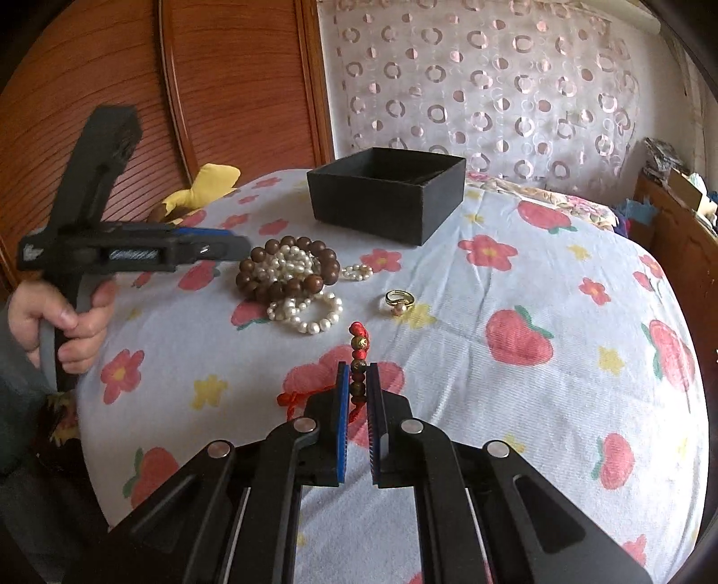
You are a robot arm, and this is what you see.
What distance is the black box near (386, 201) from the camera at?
224 mm
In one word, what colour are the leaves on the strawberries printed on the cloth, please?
Green
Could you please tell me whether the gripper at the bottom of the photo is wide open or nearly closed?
The gripper is nearly closed.
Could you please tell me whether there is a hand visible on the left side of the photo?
Yes, there is.
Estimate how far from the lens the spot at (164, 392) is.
145 mm
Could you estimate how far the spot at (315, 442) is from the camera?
75 mm
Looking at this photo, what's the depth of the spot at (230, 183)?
658 mm
